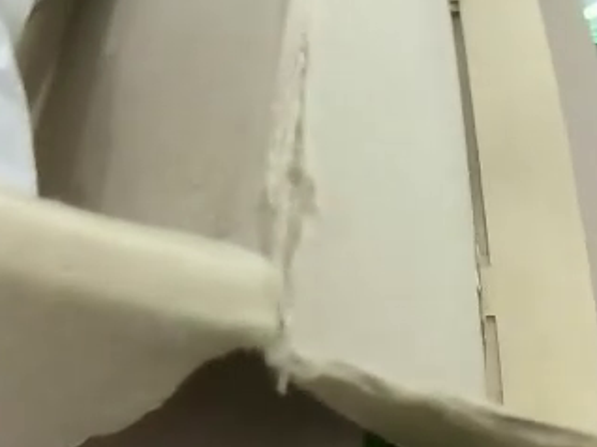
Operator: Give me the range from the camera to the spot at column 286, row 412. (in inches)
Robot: 7.4
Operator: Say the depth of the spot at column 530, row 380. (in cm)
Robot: 24.0
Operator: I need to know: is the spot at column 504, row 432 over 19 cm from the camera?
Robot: no
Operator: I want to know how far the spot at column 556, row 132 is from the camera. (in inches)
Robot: 11.0
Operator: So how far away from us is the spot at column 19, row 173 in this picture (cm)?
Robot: 7.9
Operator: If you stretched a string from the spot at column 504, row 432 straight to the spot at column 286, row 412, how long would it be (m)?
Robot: 0.114
